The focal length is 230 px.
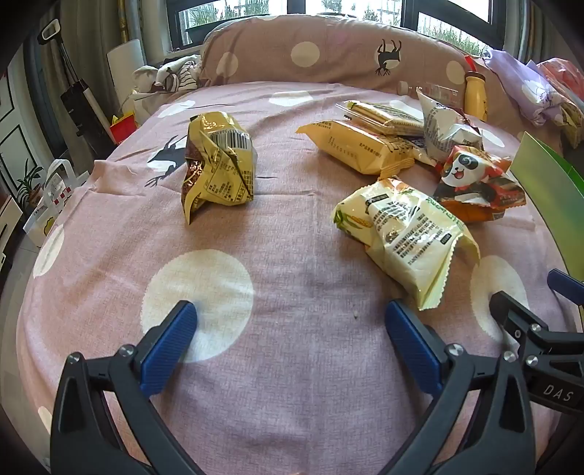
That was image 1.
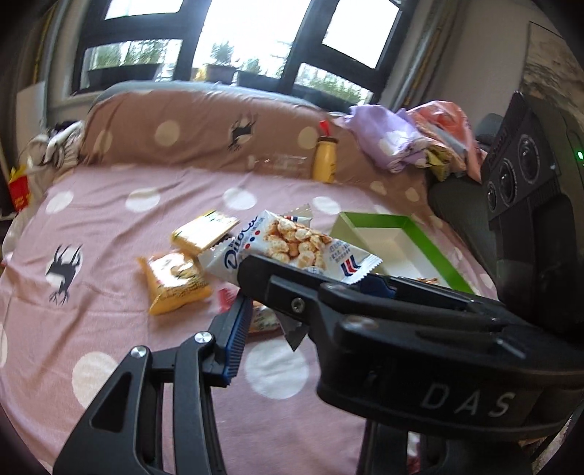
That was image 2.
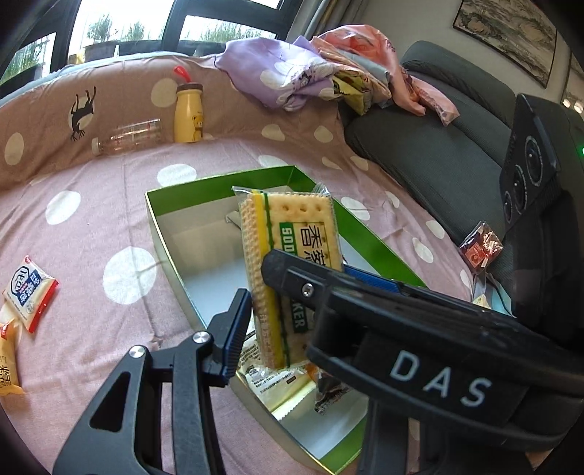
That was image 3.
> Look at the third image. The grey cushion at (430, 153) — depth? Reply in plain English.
Around 23.3 in.
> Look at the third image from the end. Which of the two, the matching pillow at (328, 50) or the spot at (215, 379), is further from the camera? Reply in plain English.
The matching pillow at (328, 50), by depth.
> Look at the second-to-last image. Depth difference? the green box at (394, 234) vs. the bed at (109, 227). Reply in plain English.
8.1 in.
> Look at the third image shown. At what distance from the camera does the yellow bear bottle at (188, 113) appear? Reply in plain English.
Roughly 15.5 in from the viewpoint.
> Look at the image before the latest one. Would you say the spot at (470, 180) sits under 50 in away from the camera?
Yes.
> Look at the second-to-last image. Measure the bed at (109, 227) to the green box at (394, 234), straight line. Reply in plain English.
I get 22.2 in.
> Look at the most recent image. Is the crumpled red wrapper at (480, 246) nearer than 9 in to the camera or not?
No.
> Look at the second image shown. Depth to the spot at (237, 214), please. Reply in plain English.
15.7 in or so.
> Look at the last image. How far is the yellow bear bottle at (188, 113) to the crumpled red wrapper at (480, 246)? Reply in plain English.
About 31.8 in apart.
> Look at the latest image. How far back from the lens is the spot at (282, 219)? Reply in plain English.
It's 5.0 in away.
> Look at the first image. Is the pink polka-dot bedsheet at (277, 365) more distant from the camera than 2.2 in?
Yes.
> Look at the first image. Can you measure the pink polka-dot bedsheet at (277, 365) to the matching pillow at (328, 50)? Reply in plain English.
Just about 23.1 in.
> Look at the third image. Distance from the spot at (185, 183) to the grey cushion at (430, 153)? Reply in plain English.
Around 28.1 in, point to point.
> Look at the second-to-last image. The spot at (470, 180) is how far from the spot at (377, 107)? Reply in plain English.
Around 20.1 in, point to point.
